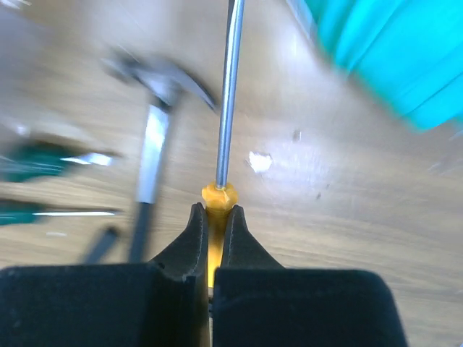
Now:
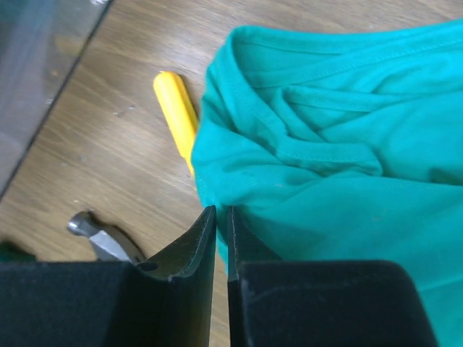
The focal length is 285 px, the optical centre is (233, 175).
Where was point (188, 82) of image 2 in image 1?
out of view
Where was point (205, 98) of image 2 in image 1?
out of view
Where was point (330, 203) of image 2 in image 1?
out of view
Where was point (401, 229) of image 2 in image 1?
out of view
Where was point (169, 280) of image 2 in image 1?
on the gripper
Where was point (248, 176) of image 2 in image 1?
out of view
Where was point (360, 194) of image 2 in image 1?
out of view
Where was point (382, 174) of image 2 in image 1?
out of view
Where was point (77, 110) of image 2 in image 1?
out of view
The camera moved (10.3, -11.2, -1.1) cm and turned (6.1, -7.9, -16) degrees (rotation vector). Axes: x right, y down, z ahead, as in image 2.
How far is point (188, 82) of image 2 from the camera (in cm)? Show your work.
Same point in image 1: out of view, so can't triangulate
Estimated depth ≈ 19.1 cm
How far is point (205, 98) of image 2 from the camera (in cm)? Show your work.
Same point in image 1: out of view, so can't triangulate
Estimated depth ≈ 16.8 cm
